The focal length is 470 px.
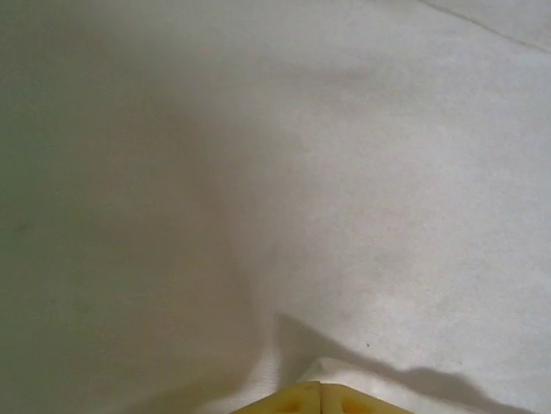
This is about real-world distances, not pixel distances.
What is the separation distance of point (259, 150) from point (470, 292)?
0.07m

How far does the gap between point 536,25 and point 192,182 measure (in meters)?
0.11

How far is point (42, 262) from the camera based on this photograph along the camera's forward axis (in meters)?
0.09

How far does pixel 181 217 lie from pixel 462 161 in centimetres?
7.7

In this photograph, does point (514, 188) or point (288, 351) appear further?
point (514, 188)

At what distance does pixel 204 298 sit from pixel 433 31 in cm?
8.8

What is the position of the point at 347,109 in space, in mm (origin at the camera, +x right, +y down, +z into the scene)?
(17, -23, 111)

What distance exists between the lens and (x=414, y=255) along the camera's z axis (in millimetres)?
120

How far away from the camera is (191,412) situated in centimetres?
9.9

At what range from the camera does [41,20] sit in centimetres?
8.8

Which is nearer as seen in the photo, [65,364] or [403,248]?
[65,364]

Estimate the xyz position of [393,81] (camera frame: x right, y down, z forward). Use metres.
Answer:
(0.029, -0.031, 0.116)

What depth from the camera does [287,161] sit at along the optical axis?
106 millimetres

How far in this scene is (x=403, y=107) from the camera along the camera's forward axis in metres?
0.12

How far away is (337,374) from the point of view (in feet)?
0.37

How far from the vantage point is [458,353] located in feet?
0.41

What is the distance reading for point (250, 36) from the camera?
4.02 inches

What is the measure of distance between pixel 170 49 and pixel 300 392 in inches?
2.81

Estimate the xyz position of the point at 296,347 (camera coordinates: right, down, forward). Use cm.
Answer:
(0.5, 3.3, 10.8)

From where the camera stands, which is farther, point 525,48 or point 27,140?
point 525,48

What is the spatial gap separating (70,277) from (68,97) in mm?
34
